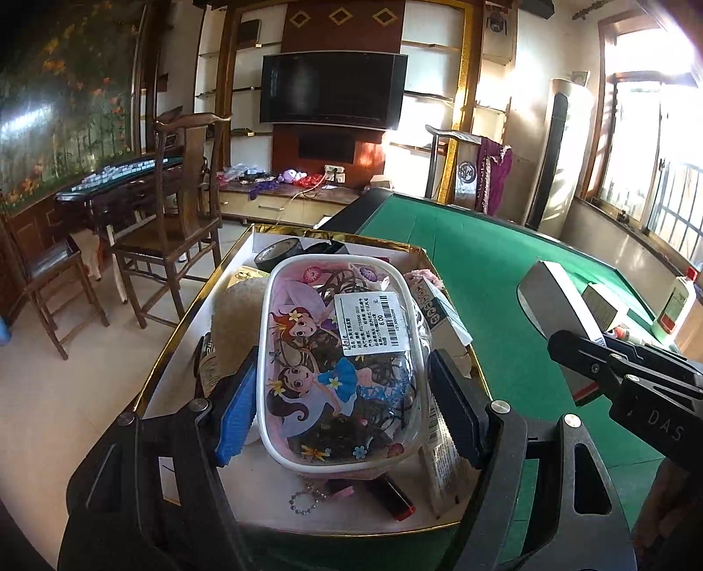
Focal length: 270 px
1. please estimate depth for the open box near (182, 351)
Answer in millimetres.
Roughly 170 millimetres.
2. between the surface at (469, 393) and the surface at (450, 488) which is further from camera
The surface at (450, 488) sits farther back.
3. How distant is the open box near (182, 351) from the surface at (389, 356)? Answer in millimetres.
Just about 156 millimetres.
